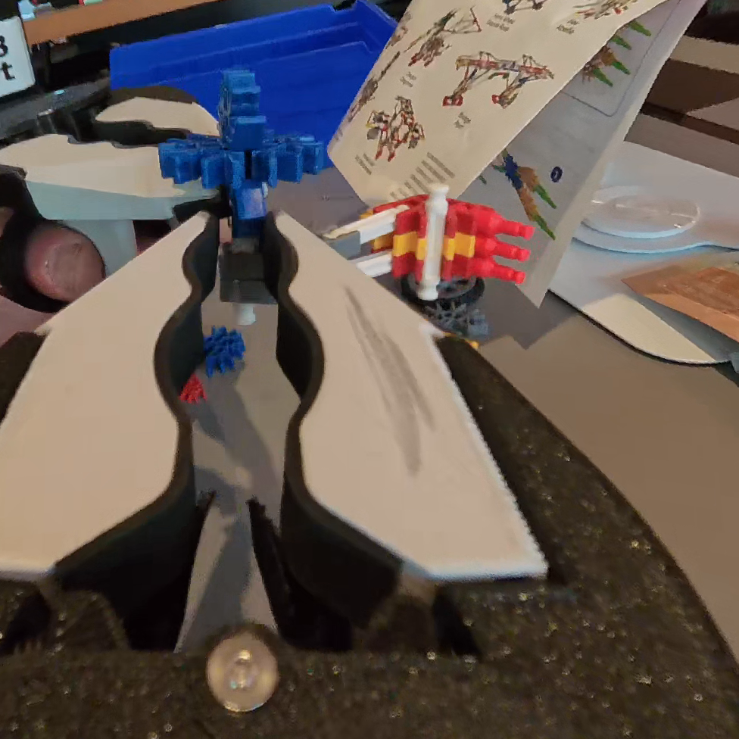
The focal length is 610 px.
Which is at a greater distance from the camera, the spot at pixel (x=483, y=480) or the spot at pixel (x=6, y=311)?
the spot at pixel (x=6, y=311)
How long would a straight line from the spot at pixel (x=408, y=32) to the spot at pixel (x=483, y=480) be in meters?
0.31 meters
Give me the depth of the spot at pixel (x=651, y=177). [meters]
0.44 meters
How far does the spot at pixel (x=584, y=637) lie from the point of view of this shot in meters?
0.07 meters
